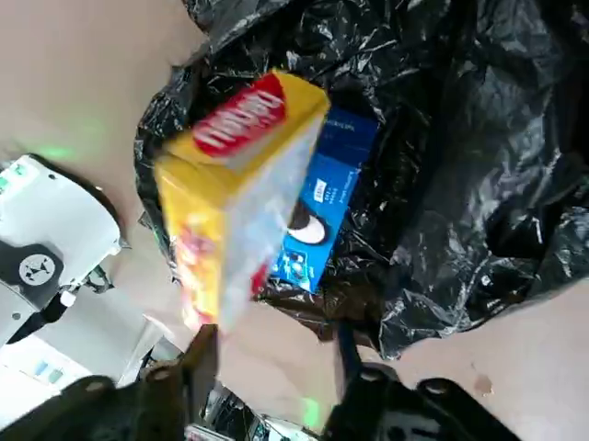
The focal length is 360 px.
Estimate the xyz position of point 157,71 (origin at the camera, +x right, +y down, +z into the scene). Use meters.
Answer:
(-0.113, -0.126, 0.289)

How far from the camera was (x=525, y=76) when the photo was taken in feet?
0.476

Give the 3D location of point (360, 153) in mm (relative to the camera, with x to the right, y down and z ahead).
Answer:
(41, -46, 229)

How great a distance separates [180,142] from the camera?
140 millimetres

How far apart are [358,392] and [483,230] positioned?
116 millimetres

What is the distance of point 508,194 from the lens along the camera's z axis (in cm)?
16.3

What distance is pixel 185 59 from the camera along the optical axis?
271mm

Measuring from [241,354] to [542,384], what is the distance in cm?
55.1

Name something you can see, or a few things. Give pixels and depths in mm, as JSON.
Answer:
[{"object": "yellow packet", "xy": [231, 184], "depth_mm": 135}]

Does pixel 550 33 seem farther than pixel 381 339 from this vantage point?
No

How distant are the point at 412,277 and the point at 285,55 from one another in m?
0.163

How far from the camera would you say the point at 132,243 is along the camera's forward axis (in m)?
0.560

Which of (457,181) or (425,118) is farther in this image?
(425,118)

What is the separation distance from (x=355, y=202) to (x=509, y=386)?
0.353 meters

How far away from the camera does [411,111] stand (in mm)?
236

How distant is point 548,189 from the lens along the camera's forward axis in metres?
0.153

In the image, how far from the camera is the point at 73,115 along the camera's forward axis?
14.77 inches

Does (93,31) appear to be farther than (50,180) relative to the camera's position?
No
